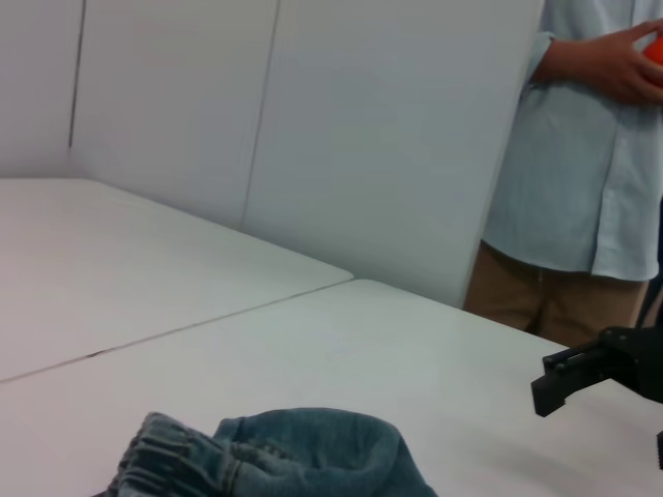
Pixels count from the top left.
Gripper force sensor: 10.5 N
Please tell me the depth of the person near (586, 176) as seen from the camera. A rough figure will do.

From the viewpoint of this photo, the person near (586, 176) is 92 centimeters away.

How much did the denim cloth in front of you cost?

I can't tell its price from the photo.

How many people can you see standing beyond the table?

I can see one person, only partly in view.

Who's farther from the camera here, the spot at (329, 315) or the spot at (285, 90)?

Seen from the camera, of the spot at (329, 315) and the spot at (285, 90) the further one is the spot at (285, 90).

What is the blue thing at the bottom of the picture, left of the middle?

A crumpled piece of denim

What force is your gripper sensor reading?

My gripper force sensor reads 10.5 N.

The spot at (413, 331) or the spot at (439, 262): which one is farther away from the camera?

Given the spot at (413, 331) and the spot at (439, 262), the farther one from the lens is the spot at (439, 262).

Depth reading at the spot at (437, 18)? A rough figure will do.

The camera's distance to the spot at (437, 18) comes out to 85 centimeters.

